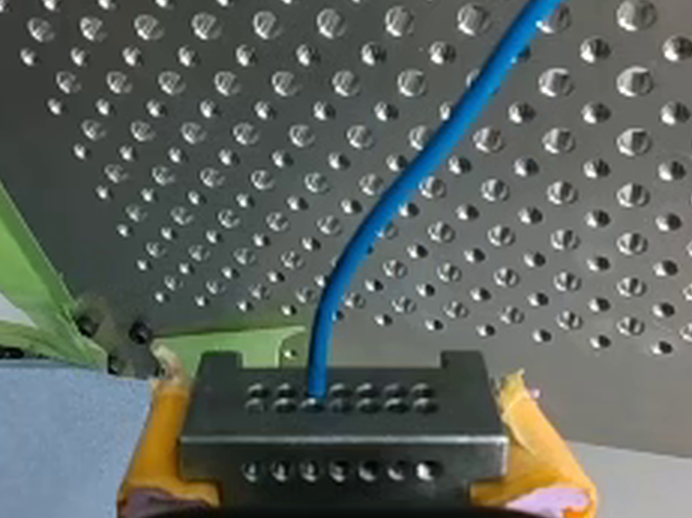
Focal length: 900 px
Relative to the camera, pixel (316, 79) sits at a depth of 11 inches.
In camera coordinates, pixel (549, 64) has a depth of 10 inches.
The depth of pixel (549, 34) is 9 inches.
